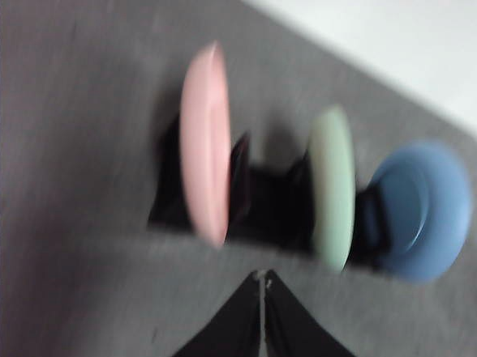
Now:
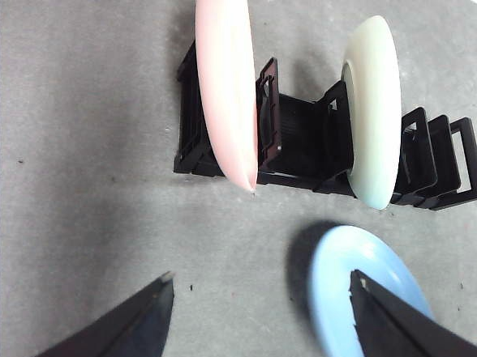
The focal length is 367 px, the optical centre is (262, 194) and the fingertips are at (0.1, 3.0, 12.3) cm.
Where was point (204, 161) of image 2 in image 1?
[178, 217]
